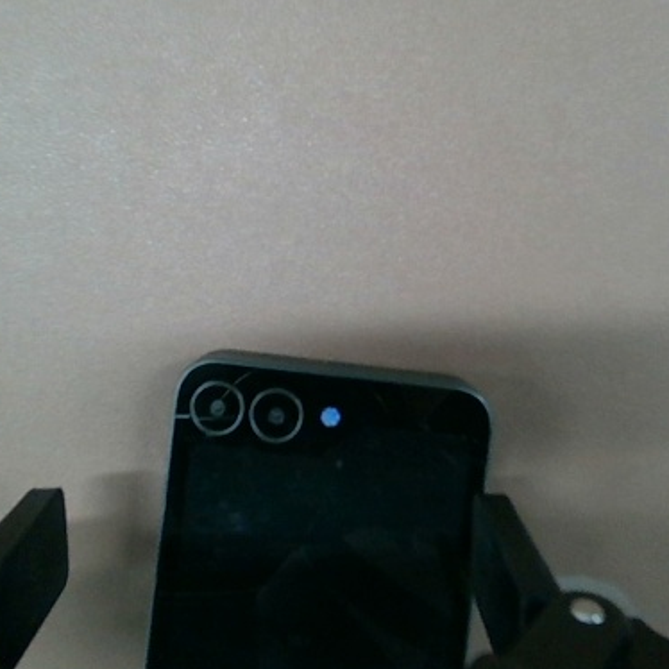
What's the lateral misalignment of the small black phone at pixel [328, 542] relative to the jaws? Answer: Looks like 1.2 centimetres right.
